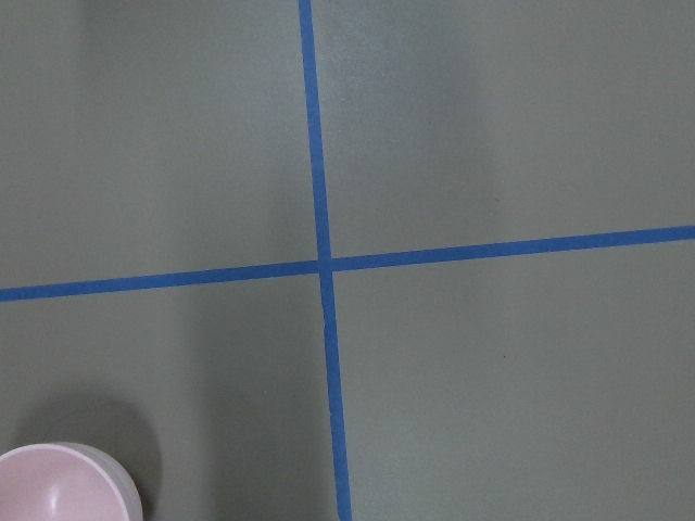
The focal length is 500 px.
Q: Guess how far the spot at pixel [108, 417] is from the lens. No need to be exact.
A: Roughly 38 cm.
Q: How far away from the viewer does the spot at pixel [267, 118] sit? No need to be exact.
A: The spot at pixel [267, 118] sits about 39 cm away.
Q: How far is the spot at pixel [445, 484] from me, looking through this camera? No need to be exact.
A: It's roughly 36 cm from the lens.
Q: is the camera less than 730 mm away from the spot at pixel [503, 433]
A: Yes.
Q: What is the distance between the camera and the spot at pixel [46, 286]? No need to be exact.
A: Roughly 39 cm.
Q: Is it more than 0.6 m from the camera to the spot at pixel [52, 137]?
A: No.
